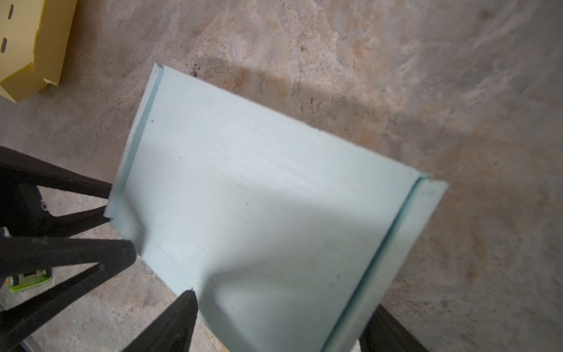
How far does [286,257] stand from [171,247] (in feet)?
0.222

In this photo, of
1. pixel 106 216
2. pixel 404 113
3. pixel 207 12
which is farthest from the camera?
pixel 207 12

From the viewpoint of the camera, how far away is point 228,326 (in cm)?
9.3

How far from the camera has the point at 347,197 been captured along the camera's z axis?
75 millimetres

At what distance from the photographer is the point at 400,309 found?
0.107 m

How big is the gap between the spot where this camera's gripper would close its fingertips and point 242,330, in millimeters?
16

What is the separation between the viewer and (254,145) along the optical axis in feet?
0.304

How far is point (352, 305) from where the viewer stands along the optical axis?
0.238 feet

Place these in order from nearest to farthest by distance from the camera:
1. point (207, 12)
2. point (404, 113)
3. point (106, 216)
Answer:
point (404, 113) < point (106, 216) < point (207, 12)

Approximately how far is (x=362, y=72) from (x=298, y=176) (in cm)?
8.0

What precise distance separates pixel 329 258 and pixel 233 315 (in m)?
0.052

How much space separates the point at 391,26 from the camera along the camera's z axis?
0.363 feet

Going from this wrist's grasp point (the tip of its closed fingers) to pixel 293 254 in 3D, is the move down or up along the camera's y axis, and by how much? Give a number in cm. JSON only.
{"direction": "up", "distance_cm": 2.5}

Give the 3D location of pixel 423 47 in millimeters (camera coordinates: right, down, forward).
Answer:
(81, -71, 105)

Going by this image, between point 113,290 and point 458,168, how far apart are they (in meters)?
0.286

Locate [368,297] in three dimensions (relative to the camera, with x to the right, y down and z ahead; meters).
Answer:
(0.035, 0.036, 0.070)

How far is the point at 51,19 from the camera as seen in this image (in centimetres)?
18.8

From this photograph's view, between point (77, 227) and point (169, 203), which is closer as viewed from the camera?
point (169, 203)

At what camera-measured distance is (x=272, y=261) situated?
0.282 ft

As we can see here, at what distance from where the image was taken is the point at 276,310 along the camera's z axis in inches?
3.31

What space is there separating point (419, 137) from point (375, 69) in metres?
0.044

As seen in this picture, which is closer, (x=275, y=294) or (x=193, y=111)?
(x=275, y=294)

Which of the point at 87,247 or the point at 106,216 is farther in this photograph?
the point at 106,216

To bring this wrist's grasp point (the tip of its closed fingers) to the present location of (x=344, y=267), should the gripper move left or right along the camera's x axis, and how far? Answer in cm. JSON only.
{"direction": "right", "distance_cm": 2.9}

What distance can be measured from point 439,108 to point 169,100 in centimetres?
14.8

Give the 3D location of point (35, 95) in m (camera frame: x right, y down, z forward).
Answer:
(-0.307, -0.116, 0.258)

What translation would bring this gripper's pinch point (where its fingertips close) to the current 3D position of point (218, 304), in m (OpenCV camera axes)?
(-0.024, 0.001, 0.002)
